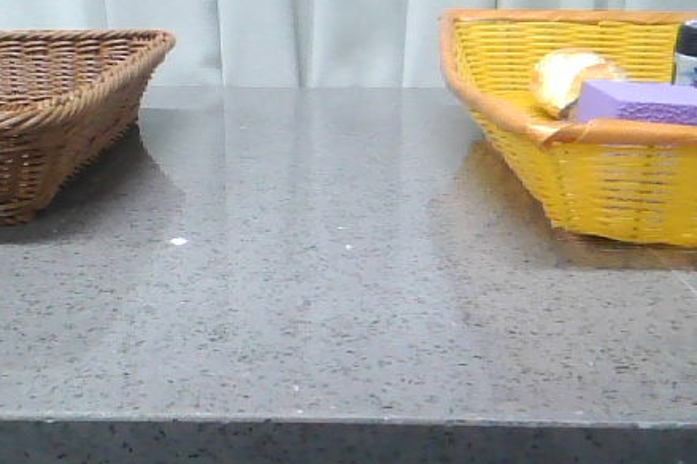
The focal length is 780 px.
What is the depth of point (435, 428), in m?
0.251
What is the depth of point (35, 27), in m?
0.833
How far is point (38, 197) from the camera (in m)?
0.408
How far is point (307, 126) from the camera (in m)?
0.874
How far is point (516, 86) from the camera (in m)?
0.669
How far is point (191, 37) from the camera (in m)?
0.817
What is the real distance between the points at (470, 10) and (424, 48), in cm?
5.8
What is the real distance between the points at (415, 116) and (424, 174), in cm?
6.2
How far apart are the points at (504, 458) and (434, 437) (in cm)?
2.4
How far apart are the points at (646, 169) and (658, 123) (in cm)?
4.7
